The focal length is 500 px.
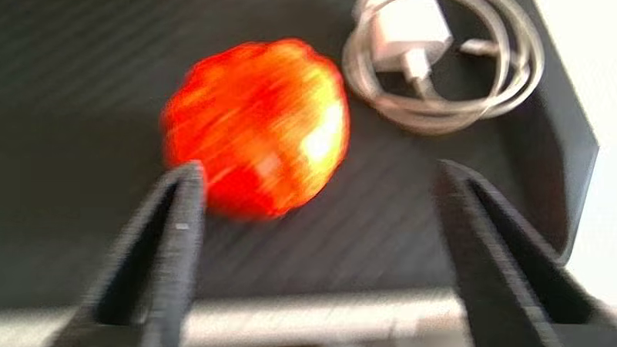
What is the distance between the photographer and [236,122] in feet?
0.656

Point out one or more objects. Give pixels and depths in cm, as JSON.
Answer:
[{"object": "orange-red fruit", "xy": [256, 127], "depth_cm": 19.8}]

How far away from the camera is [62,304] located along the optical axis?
8.52 inches

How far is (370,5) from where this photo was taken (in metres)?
0.294

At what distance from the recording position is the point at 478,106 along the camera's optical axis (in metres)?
0.273

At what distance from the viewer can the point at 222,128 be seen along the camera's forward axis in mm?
199

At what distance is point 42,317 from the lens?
0.214m

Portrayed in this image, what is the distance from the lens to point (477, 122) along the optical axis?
289 mm

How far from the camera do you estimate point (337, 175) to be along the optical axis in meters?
0.256

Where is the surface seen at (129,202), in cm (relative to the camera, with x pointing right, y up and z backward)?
(-8.9, -1.4, -24.0)

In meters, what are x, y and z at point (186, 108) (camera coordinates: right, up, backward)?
(-0.052, 0.027, -0.208)
